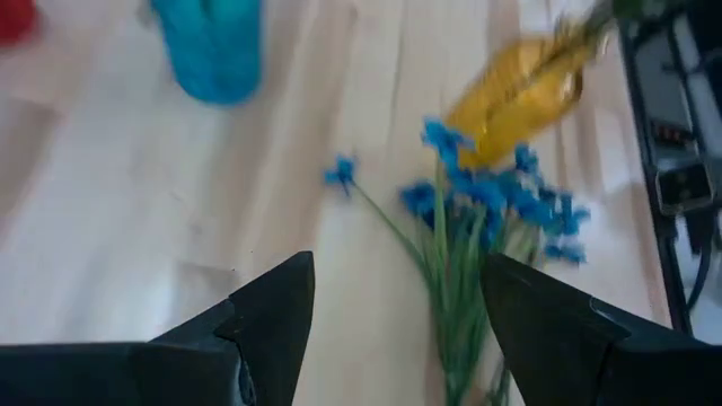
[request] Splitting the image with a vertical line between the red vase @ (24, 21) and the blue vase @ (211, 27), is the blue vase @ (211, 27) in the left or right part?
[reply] right
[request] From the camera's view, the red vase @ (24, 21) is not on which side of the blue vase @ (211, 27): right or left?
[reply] right
